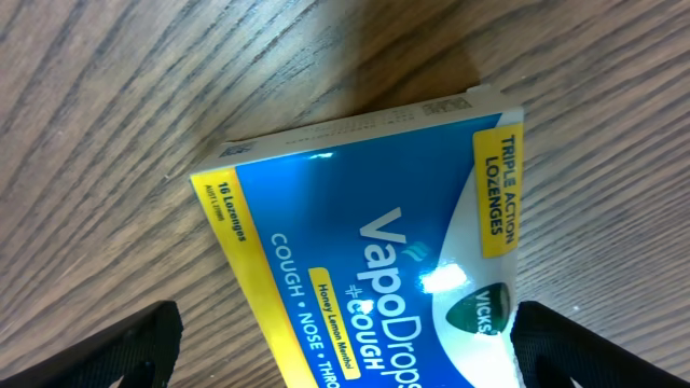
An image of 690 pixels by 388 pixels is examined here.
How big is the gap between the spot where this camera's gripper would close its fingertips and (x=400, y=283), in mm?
19

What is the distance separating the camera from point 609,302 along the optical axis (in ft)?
0.455

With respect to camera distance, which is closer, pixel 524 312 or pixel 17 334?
pixel 524 312

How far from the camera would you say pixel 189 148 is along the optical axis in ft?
0.369

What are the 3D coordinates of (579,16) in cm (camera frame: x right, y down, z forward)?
(6.3, -4.7, 9.2)

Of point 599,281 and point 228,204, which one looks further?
point 599,281

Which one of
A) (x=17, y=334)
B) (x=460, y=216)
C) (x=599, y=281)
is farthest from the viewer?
(x=17, y=334)

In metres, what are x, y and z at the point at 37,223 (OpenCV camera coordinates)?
(-0.113, 0.012, 0.128)

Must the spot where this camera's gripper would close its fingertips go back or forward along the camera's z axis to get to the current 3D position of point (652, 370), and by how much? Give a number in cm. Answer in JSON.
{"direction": "back", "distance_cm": 3.7}

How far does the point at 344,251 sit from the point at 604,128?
88mm

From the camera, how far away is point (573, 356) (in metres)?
0.070

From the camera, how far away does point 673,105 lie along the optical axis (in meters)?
0.102

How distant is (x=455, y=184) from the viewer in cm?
8.3

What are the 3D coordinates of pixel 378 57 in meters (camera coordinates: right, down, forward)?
(0.010, -0.038, 0.098)

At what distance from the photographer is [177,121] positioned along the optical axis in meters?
0.108

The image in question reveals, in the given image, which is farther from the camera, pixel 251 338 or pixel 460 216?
pixel 251 338

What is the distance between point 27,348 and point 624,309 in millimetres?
262

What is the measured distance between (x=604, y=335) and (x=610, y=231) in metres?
0.055

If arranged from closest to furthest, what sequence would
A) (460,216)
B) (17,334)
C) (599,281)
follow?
(460,216) → (599,281) → (17,334)

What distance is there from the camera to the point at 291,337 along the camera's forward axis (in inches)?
4.27

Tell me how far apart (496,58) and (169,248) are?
0.128m

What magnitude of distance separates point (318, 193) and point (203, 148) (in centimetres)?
4.9

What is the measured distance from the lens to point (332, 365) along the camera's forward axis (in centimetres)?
11.3

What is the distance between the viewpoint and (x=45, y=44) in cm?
9.9

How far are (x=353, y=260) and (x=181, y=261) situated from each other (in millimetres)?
77

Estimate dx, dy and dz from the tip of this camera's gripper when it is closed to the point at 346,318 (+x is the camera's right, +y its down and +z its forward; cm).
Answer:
(0.2, 0.2, 0.8)

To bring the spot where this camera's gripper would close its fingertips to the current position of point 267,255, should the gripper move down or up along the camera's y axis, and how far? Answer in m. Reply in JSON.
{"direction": "up", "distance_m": 0.018}
